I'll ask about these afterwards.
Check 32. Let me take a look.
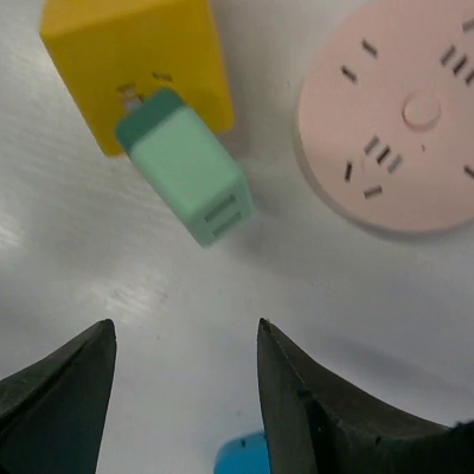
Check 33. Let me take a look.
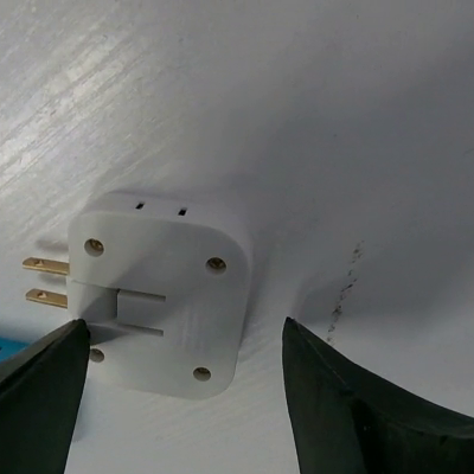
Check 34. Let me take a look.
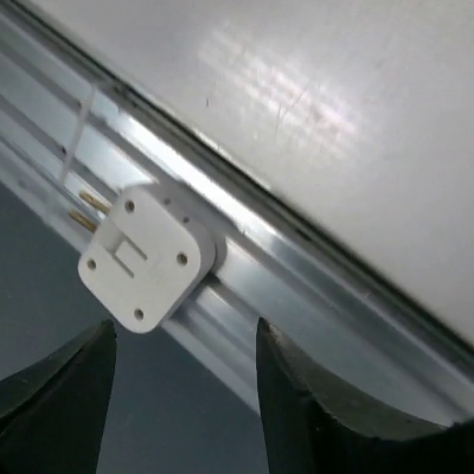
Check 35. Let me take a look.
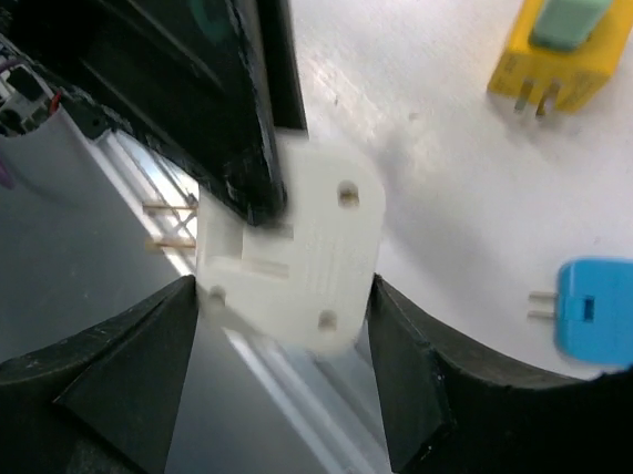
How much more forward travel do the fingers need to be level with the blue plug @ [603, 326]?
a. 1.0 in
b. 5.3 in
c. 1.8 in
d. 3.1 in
c
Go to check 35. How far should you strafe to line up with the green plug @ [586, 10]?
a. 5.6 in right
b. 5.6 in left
a
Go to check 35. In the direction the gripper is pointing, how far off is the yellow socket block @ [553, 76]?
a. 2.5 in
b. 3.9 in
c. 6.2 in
c
